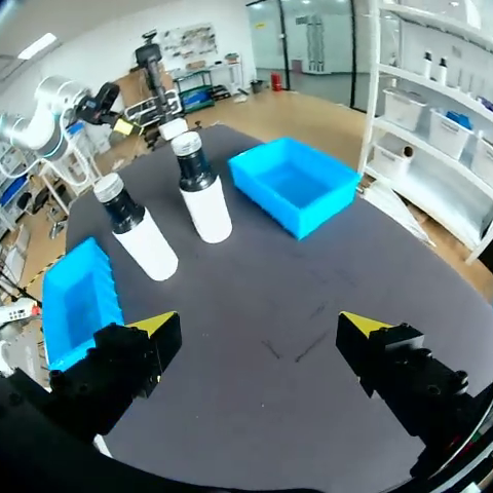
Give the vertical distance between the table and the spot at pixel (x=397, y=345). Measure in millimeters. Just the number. 227
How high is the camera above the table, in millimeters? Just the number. 306
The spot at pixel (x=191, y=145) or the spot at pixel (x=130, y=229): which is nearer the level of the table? spot at pixel (x=130, y=229)
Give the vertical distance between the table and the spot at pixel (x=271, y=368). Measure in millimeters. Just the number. 0
